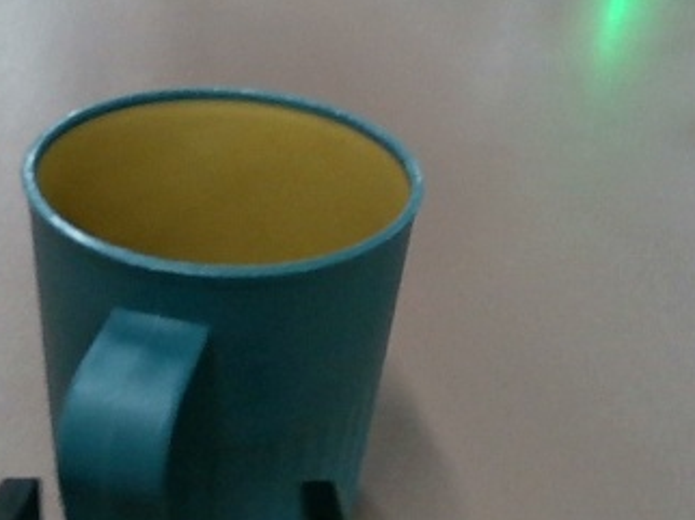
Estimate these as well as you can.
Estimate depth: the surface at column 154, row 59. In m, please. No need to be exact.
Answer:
The surface at column 154, row 59 sits about 0.48 meters away.
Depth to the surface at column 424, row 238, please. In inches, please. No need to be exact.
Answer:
Depth: 13 inches.
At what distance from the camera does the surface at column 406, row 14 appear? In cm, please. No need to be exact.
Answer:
About 61 centimeters.
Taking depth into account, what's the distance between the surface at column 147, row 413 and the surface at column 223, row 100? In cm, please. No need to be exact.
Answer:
10 centimeters
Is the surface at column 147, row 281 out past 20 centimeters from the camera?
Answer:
no
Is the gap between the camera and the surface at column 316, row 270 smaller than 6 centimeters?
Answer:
no
